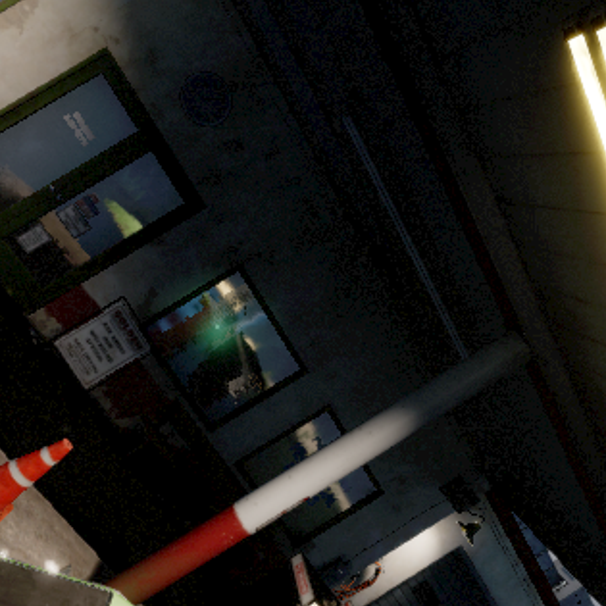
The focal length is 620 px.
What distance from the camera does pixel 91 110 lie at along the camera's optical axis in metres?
7.47

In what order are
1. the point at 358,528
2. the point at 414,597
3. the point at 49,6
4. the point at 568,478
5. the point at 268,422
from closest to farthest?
the point at 568,478, the point at 49,6, the point at 268,422, the point at 358,528, the point at 414,597

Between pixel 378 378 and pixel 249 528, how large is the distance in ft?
14.5

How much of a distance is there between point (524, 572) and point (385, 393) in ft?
17.3

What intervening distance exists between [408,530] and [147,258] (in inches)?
219

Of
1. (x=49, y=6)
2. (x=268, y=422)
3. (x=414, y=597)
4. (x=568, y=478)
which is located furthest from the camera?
(x=414, y=597)

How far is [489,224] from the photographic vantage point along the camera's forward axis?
14.0ft

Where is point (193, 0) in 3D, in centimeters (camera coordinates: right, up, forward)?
(-118, 327, 734)

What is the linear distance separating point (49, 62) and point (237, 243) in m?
2.75

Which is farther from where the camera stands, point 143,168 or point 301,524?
point 301,524

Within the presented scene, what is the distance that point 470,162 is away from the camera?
4158 mm

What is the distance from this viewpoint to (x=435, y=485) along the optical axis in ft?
29.8

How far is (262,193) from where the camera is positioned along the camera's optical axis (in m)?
7.85

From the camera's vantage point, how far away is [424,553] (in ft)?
34.0

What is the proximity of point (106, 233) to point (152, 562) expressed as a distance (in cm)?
445

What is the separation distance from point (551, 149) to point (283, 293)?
5.15m

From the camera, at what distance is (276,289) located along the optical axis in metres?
8.10

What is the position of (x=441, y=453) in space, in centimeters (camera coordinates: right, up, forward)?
(211, -229, 899)

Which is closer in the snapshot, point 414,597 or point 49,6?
point 49,6

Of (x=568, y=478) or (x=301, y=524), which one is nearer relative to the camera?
(x=568, y=478)

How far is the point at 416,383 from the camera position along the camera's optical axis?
8.69m

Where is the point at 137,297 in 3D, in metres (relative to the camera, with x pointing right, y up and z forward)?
(-2.03, 0.03, 7.84)

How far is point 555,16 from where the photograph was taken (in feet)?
8.93
